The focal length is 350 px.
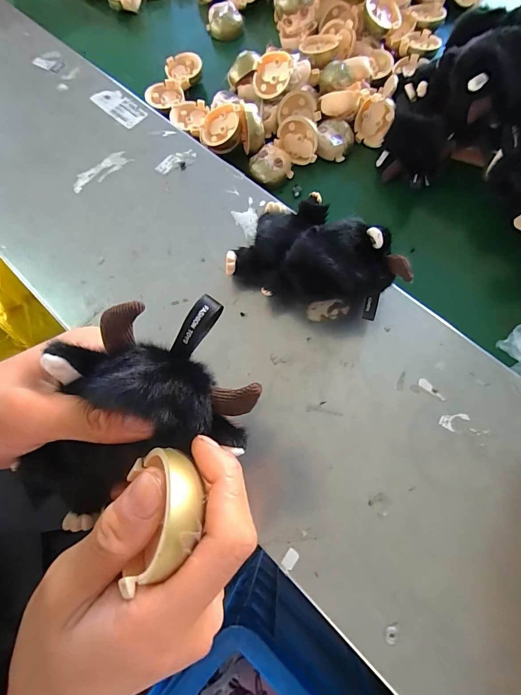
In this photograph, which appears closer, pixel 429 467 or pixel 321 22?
pixel 429 467

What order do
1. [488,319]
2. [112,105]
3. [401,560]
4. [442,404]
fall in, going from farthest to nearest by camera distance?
[112,105], [488,319], [442,404], [401,560]

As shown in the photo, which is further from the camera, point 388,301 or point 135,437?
point 388,301

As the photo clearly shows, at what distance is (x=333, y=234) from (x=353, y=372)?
11.6cm

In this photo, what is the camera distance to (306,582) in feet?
0.828

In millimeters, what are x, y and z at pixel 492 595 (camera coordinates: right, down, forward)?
(160, 170, 238)

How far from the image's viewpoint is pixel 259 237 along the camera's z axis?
304mm

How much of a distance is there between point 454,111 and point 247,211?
24.1cm

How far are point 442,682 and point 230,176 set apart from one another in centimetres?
45.3

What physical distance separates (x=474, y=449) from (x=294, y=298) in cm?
18.9

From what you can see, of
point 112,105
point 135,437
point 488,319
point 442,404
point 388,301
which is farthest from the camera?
point 112,105

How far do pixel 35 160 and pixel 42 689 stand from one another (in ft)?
1.586

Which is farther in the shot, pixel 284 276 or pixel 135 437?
pixel 284 276

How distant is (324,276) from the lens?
0.910ft

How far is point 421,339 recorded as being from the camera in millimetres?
300

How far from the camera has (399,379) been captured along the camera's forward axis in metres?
0.289

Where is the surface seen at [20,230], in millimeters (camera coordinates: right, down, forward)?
(-253, -124, 370)

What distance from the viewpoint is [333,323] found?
0.312m

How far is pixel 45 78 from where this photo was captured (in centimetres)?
44.0

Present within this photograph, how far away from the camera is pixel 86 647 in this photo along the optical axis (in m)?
0.126

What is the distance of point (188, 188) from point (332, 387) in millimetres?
258

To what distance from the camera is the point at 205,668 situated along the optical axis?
1.288ft

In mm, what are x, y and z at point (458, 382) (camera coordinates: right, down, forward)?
(164, 28, 285)
